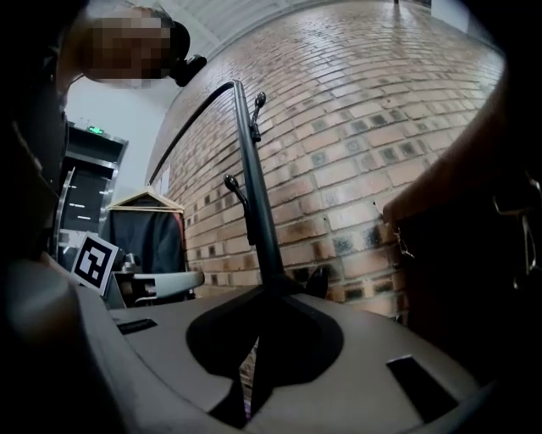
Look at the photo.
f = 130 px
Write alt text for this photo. A fisheye view from a gripper shows a dark metal pole with small black fittings in front of a brick-patterned surface.
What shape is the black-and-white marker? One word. Square
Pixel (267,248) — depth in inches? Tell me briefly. I'd estimate 5.4 in.
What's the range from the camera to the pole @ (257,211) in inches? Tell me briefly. 5.6 in from the camera.
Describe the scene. A wide-angle camera looks past pale grey gripper parts toward a dark bent pole and a large brick-patterned surface. On the left are a person with a blurred face, dark clothing on a hanger and a black-and-white square marker. A brown and black object fills much of the right side.
